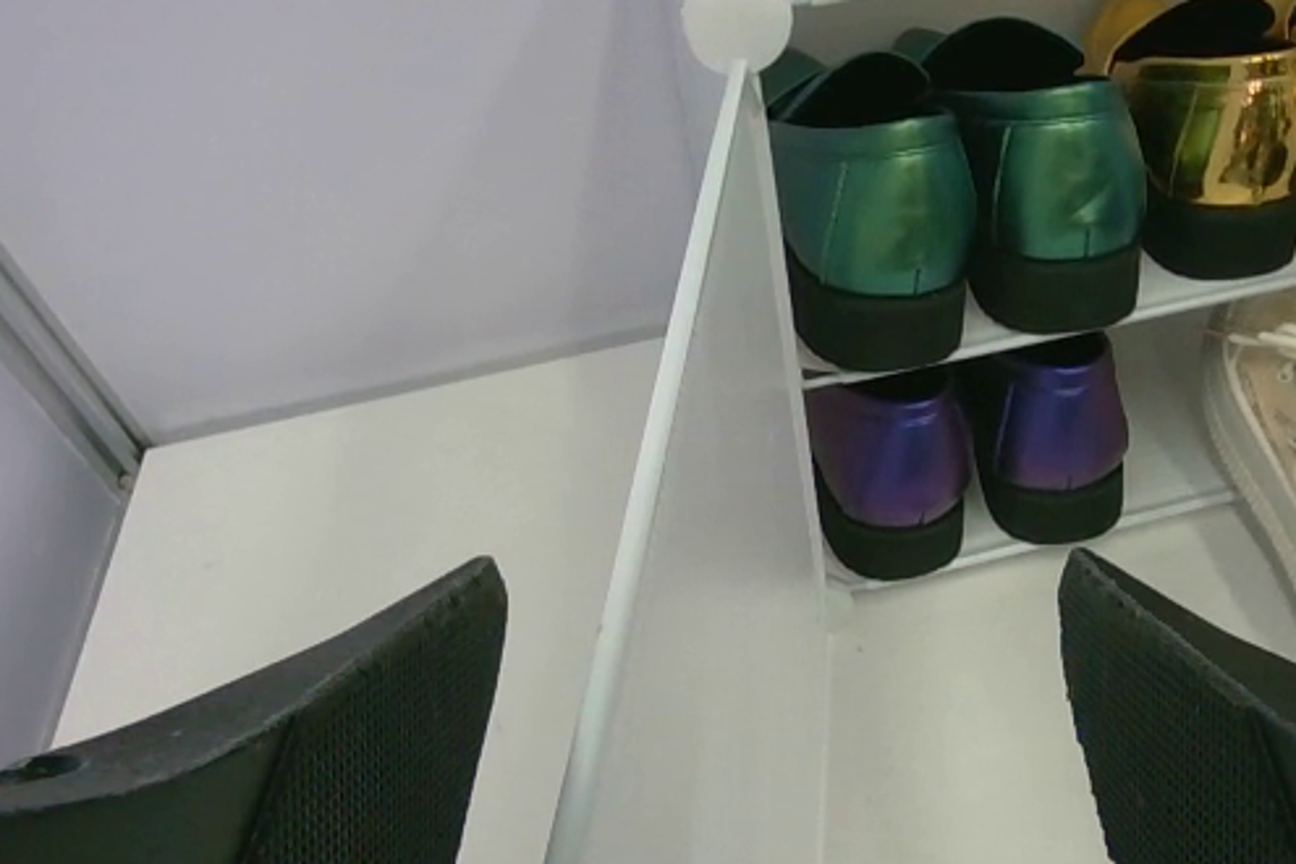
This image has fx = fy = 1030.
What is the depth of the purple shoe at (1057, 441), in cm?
52.2
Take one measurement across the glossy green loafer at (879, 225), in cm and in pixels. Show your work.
Physical span ≈ 14.0 cm
Edge pixels: (857, 58), (899, 366)
Span in pixels = √((899 - 857)² + (366 - 58)²) = 311 px
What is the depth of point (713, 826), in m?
0.235
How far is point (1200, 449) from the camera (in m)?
0.595
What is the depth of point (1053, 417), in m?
0.512
